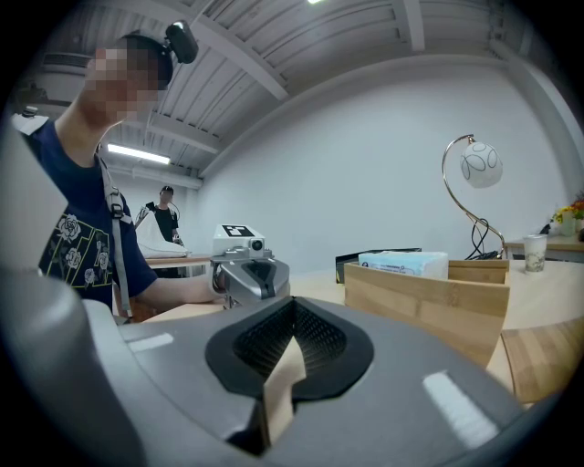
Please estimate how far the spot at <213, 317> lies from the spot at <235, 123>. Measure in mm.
2918 mm
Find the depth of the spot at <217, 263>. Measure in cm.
18.0 cm
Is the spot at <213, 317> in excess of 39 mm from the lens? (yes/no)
yes
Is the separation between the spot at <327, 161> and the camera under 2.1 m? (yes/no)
yes
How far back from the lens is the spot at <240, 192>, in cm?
188.7 cm
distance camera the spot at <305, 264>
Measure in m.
1.286 m
